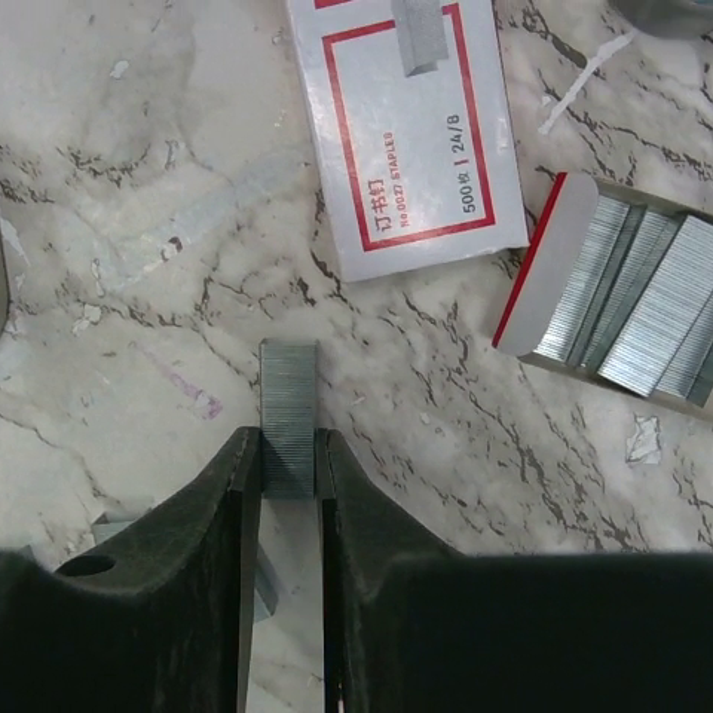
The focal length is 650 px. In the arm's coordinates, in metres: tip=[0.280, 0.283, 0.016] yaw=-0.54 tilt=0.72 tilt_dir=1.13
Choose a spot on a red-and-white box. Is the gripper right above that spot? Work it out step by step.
Red-and-white box: at (415, 134)
Going straight down, the gripper lands at: (293, 442)
Gap right in the picture: about 0.027 m
Gap up in the picture: about 0.066 m
Picture right, in the arm's axes = (cos(yaw), sin(yaw)) = (cos(-0.54), sin(-0.54)) = (0.858, -0.514)
Picture up, in the arm's axes = (-sin(yaw), cos(yaw)) = (0.514, 0.858)
Move = gap right * picture right + gap up * picture up = 0.027 * (0.858, -0.514) + 0.066 * (0.514, 0.858) = (0.057, 0.043) m
Goal = tip + move = (0.280, 0.283) + (0.057, 0.043) = (0.337, 0.326) m
Length of the move = sqrt(0.057^2 + 0.043^2) = 0.071 m
Lined up (within 0.02 m)? 0.071 >= 0.02, so no
